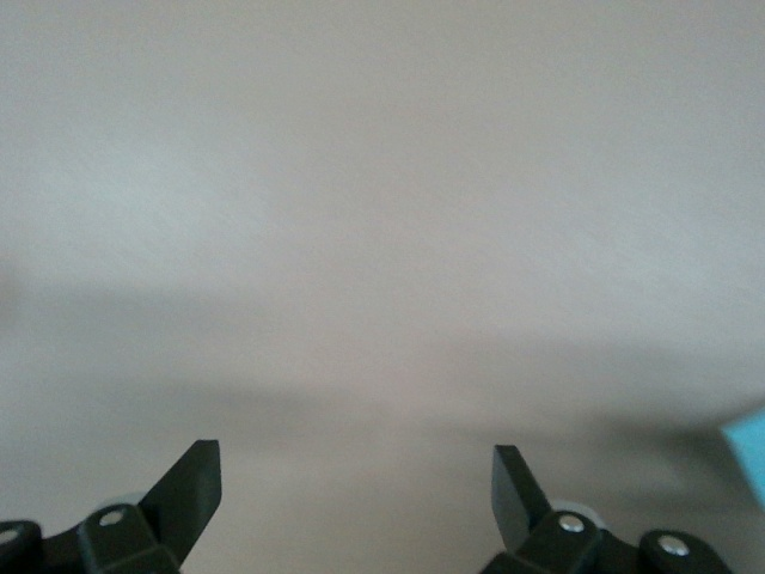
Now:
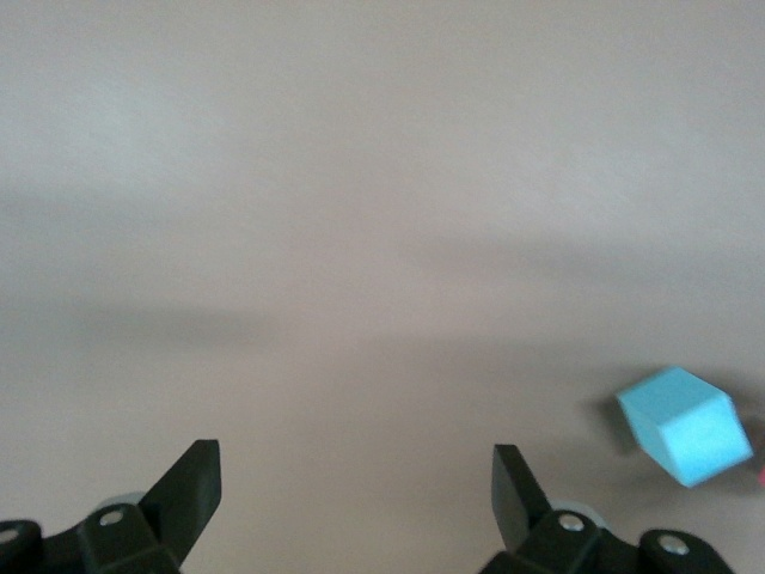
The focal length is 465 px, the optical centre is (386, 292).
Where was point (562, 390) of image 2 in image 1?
[636, 413]
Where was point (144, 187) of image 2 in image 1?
[106, 130]
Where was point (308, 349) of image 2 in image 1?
[291, 340]
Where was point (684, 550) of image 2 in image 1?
on the gripper
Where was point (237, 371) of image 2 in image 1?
[199, 365]
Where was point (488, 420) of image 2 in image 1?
[532, 451]
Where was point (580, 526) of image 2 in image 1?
on the gripper
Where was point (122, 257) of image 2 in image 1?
[73, 214]
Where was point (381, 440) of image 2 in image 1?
[384, 473]
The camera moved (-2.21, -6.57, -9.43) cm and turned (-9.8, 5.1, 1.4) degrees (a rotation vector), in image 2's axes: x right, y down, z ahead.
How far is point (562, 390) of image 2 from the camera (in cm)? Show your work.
Same point in image 1: (636, 413)
Lens distortion: small
Corrected for the turn = (636, 413) rotated by (9.8, -5.1, -1.4) degrees = (581, 322)
Parallax in y = 322 - 390 = -68 px
Pixels from centre = 322 - 292 = 30 px
Depth = (focal length × move down - pixels from centre × move ahead) / parallax = (465 × (-6.57) - 30 × (-9.43)) / (-68) = (-3055.05 - (-282.9)) / (-68) = -2772.15 / (-68) = 40.8 cm
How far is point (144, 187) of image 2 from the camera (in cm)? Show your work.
Same point in image 1: (106, 130)
Lens distortion: small
Corrected for the turn = (106, 130) rotated by (9.8, -5.1, -1.4) degrees = (14, 29)
Parallax in y = 29 - 187 = -158 px
Pixels from centre = 29 - 292 = -263 px
Depth = (focal length × move down - pixels from centre × move ahead) / parallax = (465 × (-6.57) - (-263) × (-9.43)) / (-158) = (-3055.05 - 2480.09) / (-158) = -5535.14 / (-158) = 35.0 cm
